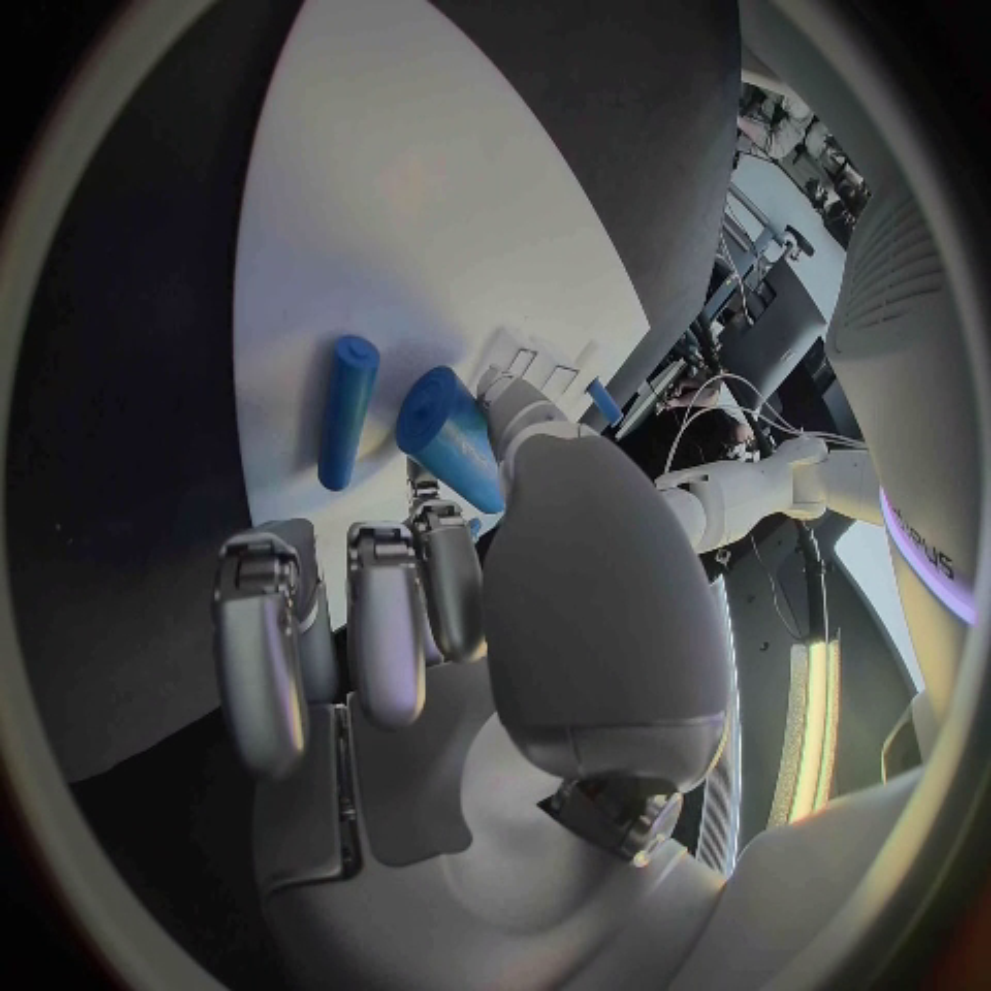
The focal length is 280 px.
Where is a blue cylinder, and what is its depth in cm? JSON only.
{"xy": [356, 360], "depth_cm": 7.0}
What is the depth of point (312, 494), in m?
0.112
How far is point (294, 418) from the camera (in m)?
0.080
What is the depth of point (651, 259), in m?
0.172
